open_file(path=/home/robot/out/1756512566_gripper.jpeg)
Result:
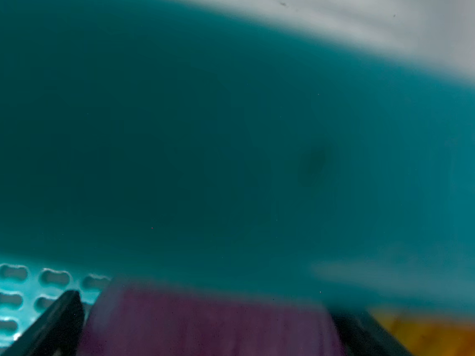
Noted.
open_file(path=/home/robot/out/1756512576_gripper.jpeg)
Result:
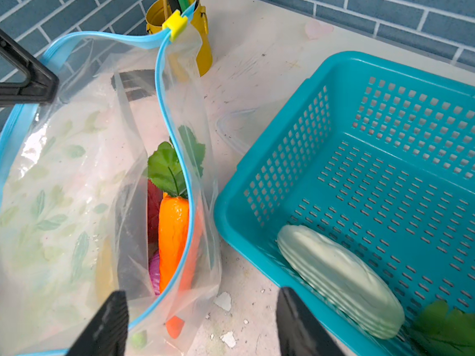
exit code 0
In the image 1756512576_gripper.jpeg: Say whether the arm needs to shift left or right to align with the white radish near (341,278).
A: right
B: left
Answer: A: right
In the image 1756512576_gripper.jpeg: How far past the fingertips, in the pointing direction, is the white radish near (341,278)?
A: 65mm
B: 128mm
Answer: B: 128mm
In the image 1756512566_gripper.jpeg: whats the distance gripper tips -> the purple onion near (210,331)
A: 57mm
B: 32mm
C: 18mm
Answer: B: 32mm
